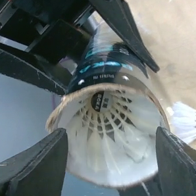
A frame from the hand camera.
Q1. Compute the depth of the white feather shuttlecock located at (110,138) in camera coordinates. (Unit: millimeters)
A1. Maybe 169mm.

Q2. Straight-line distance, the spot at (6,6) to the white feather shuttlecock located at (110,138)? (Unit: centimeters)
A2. Roughly 11.9cm.

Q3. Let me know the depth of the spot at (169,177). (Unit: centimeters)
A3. 10.8cm from the camera.

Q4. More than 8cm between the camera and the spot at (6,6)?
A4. Yes

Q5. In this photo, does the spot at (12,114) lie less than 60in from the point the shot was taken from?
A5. Yes

